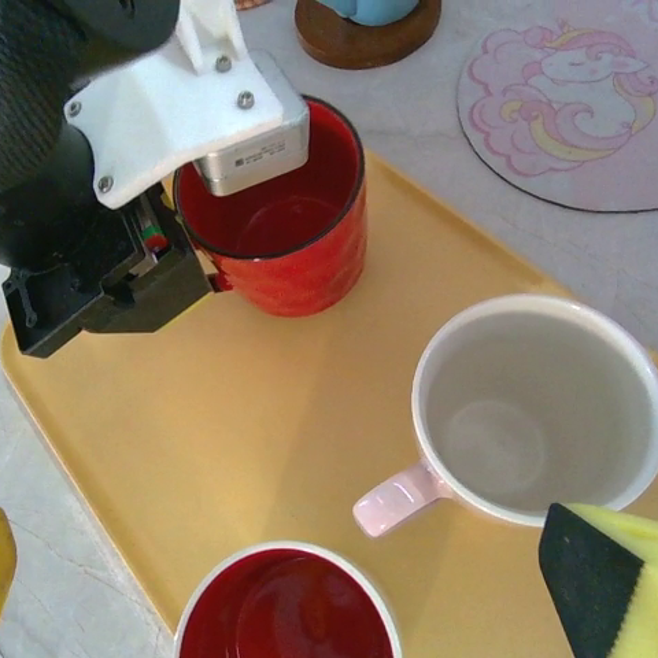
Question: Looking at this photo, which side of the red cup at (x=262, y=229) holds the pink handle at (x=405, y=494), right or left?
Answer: Right.

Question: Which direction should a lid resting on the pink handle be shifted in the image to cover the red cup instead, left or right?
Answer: Left.

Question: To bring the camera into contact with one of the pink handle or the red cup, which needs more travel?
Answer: The red cup.

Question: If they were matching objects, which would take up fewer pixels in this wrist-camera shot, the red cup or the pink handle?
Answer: The red cup.

